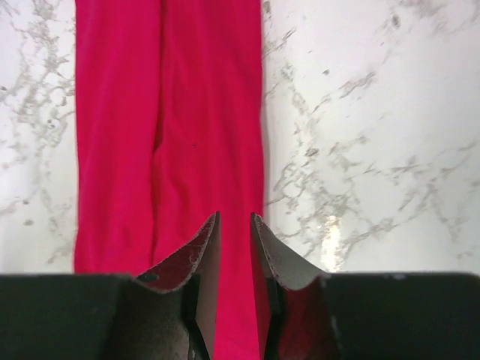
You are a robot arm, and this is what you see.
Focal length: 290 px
* **L/R offset from the jaws to the red fabric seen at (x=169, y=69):** Left: 7.3 cm.
* **the red fabric forward separation from the gripper tips along the gripper's pointing direction:** 22.0 cm.
